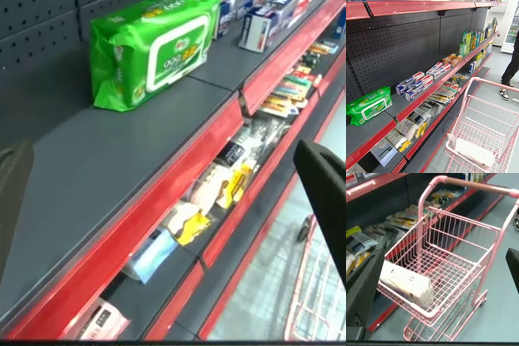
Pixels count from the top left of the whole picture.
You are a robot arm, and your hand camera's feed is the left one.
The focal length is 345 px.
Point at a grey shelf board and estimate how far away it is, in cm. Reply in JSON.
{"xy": [109, 169], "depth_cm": 36.5}
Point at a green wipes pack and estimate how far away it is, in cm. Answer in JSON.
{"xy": [152, 44], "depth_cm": 39.2}
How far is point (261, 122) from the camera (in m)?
1.00
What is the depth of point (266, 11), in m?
0.54
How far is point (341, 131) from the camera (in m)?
1.76
